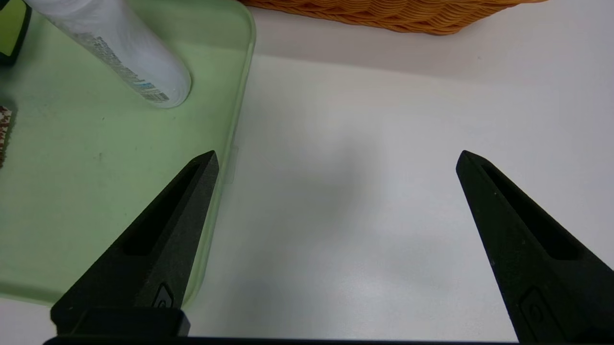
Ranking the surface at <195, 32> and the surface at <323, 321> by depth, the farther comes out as the surface at <195, 32>.
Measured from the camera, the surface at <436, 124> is 25.5 cm away.
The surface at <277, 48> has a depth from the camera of 27.3 cm.
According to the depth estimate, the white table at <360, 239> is 23.7 cm from the camera.
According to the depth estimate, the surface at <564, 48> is 26.8 cm from the camera.
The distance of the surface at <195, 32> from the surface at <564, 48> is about 32.3 cm.
